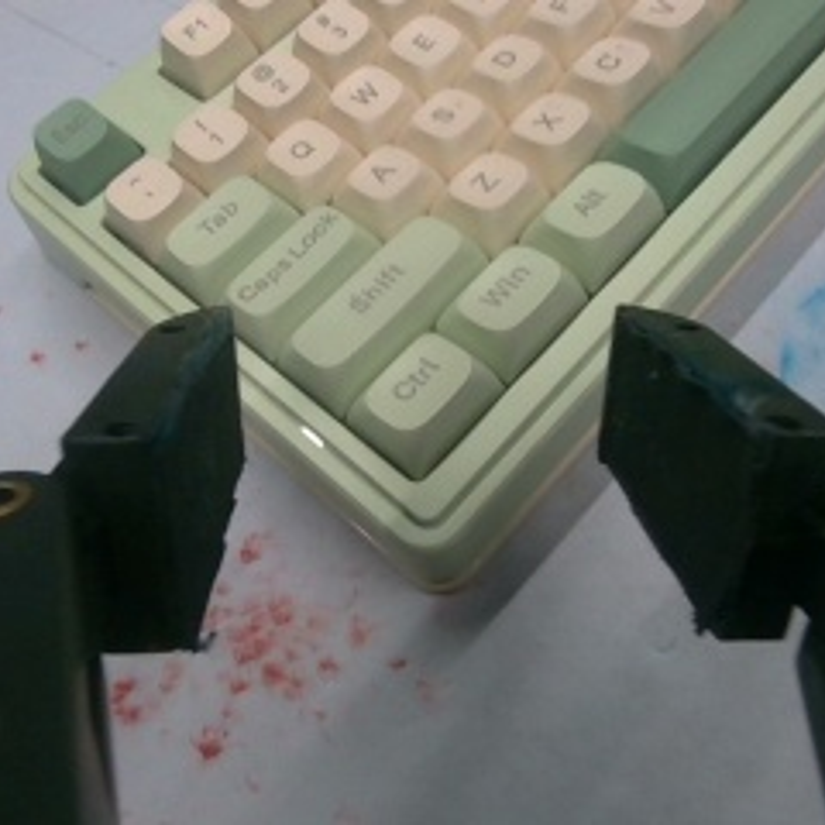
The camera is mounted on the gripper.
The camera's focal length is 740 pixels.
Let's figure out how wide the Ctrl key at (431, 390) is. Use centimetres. About 2.1 cm.
